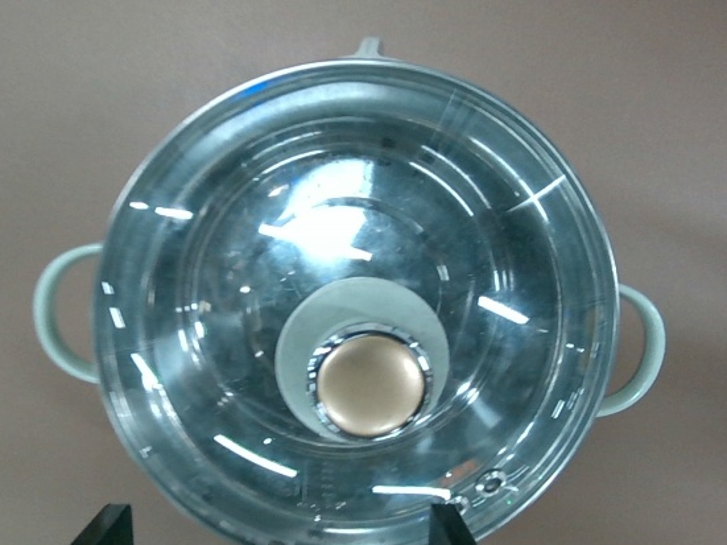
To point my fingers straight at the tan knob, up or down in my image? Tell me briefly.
Up.
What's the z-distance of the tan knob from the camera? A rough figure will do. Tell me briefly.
It's roughly 0.18 meters from the lens.
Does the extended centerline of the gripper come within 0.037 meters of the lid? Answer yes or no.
No.
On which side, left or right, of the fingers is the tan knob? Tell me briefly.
Confirmed: right.
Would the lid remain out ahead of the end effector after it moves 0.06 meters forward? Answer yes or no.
No.
